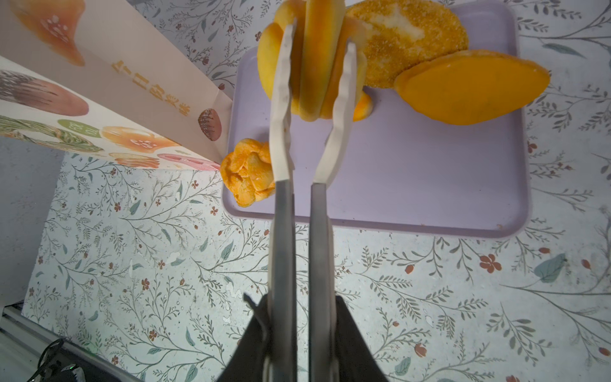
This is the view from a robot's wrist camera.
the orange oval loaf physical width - 0.072 meters
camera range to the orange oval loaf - 0.215 meters
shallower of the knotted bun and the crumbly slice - the crumbly slice
